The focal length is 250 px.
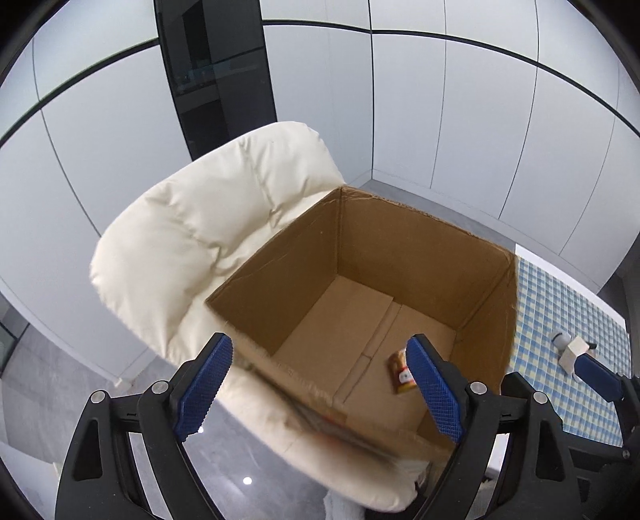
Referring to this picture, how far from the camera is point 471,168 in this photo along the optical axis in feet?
3.535

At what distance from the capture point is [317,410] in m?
0.257

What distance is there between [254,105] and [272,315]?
0.757m

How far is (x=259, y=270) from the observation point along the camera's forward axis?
11.62 inches

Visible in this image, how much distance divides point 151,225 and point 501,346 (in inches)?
18.35

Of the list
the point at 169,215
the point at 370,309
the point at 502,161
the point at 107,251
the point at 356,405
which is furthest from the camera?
the point at 502,161

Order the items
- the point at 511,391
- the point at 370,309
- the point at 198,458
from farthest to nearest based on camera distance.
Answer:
1. the point at 198,458
2. the point at 370,309
3. the point at 511,391

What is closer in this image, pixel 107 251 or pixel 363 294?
pixel 107 251

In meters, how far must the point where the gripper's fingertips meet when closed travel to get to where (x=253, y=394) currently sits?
0.215

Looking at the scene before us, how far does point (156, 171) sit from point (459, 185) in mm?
1460

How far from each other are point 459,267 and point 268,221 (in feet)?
1.160

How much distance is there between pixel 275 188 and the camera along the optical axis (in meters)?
0.447

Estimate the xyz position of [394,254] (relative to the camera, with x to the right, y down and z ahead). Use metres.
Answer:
(0.128, -0.029, 0.405)

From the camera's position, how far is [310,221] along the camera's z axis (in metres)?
0.350

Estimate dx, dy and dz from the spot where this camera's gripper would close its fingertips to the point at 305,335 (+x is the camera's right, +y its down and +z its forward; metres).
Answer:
(-0.025, 0.084, 0.314)

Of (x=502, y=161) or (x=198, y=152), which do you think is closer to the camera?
(x=198, y=152)

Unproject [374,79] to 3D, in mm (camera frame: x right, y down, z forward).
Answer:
(322, -1114, 1077)

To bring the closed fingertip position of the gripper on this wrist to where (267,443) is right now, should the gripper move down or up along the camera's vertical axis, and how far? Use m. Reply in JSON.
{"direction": "down", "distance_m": 0.170}

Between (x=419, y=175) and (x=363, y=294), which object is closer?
(x=363, y=294)

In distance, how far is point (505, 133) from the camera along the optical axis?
31.81 inches

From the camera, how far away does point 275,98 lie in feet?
2.469

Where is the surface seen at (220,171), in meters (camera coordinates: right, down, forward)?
(-0.166, -0.168, 0.366)

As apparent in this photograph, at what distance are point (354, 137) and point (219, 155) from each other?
1.114 m

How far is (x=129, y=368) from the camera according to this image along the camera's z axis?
2.474ft

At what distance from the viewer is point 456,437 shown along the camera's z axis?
0.178ft

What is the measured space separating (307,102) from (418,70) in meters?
0.657

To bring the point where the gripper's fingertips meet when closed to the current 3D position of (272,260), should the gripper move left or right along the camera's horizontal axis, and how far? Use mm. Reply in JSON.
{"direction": "left", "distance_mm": 59}
